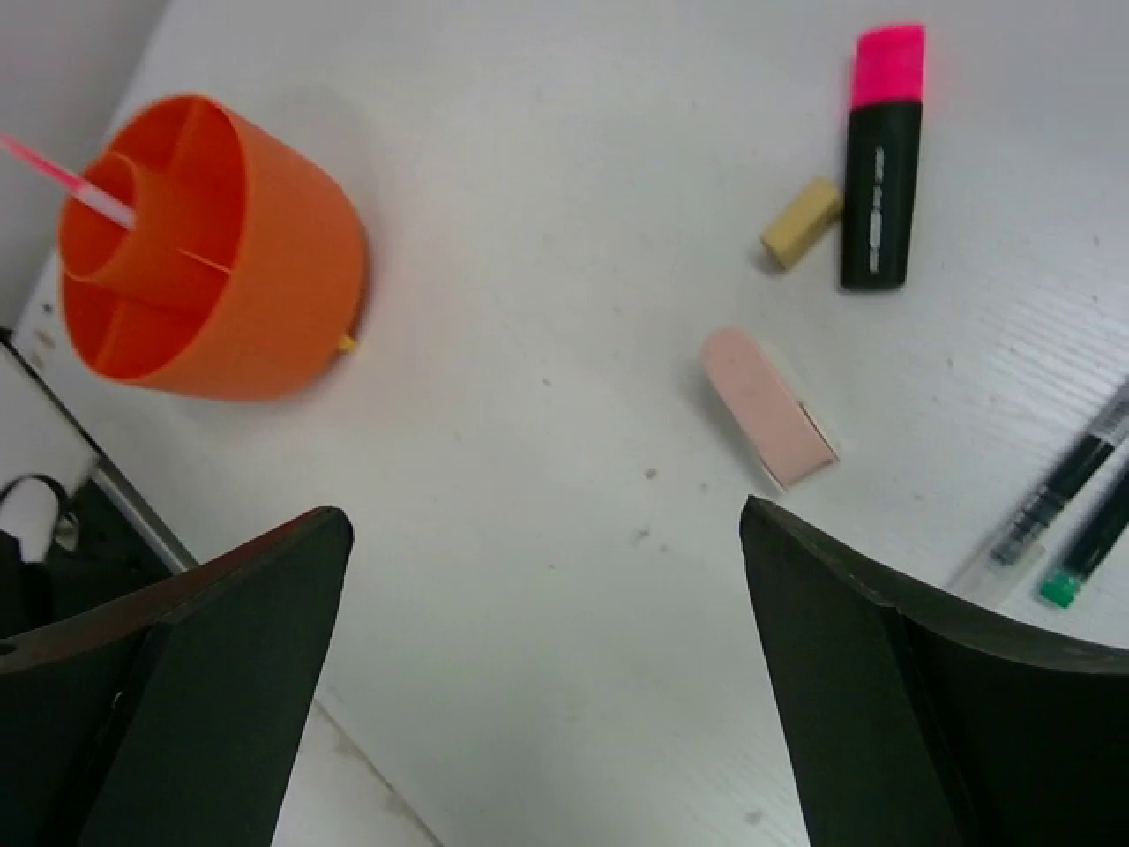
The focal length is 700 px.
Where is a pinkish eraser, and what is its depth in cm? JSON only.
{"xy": [785, 436], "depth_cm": 25.8}
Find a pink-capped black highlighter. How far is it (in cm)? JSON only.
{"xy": [884, 131], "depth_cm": 26.8}
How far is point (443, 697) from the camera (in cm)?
34.2
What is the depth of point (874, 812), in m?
0.086
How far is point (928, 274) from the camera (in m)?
0.269
